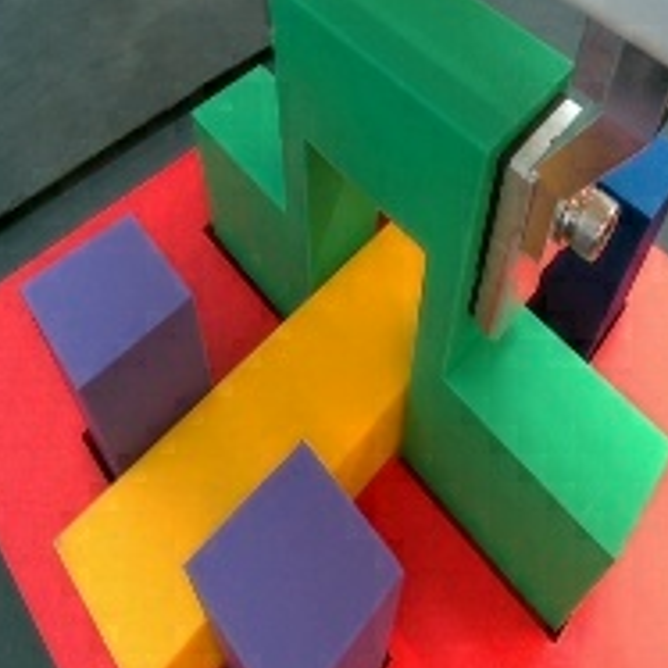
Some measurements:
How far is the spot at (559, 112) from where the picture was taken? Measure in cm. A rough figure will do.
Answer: 11 cm
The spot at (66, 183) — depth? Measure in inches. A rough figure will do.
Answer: 12 in
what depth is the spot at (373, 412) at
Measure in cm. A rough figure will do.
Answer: 15 cm
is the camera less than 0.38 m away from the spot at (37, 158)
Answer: yes
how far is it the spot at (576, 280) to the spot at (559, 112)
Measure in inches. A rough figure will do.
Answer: 3 in
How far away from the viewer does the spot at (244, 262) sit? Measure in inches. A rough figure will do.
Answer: 8 in
